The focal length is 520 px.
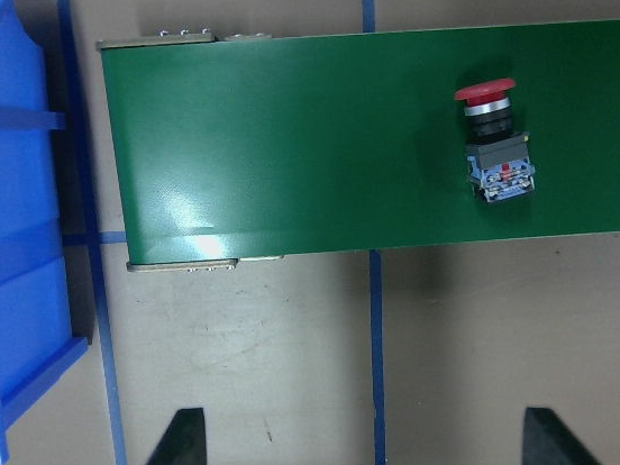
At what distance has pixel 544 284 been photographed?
45.5 centimetres

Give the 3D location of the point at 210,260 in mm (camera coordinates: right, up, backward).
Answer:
(-71, -20, -378)

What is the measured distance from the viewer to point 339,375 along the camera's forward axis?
0.47m

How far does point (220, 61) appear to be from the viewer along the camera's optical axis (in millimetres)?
354

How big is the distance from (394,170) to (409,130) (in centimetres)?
2.9

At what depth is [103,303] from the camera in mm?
460

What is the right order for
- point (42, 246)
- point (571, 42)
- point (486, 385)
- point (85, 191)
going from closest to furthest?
point (571, 42) → point (42, 246) → point (85, 191) → point (486, 385)

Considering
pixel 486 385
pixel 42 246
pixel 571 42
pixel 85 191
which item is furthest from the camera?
pixel 486 385

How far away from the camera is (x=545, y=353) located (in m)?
0.47

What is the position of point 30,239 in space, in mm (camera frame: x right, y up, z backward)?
(-207, -5, -394)

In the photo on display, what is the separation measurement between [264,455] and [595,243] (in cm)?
35.6

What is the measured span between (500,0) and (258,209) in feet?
0.84

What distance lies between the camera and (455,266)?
45.3cm

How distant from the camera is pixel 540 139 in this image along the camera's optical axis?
1.189 feet

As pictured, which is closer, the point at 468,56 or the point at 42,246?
the point at 468,56

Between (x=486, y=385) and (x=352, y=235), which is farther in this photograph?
(x=486, y=385)

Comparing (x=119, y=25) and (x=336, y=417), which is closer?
(x=119, y=25)

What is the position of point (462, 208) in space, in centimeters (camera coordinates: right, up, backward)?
(10.9, 1.7, -37.1)

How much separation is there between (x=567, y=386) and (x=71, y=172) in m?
0.48

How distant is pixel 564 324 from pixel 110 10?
466 millimetres

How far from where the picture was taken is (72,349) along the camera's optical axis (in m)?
0.43

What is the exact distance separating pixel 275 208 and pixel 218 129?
67mm

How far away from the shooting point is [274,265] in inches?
17.84
